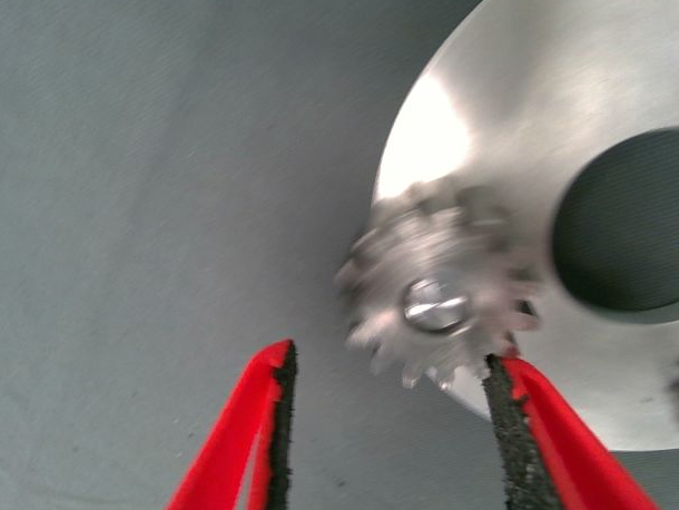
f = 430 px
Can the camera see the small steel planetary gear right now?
Yes

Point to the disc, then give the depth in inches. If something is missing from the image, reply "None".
(541,119), 4 in

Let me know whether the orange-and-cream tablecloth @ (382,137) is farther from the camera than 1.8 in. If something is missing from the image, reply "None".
None

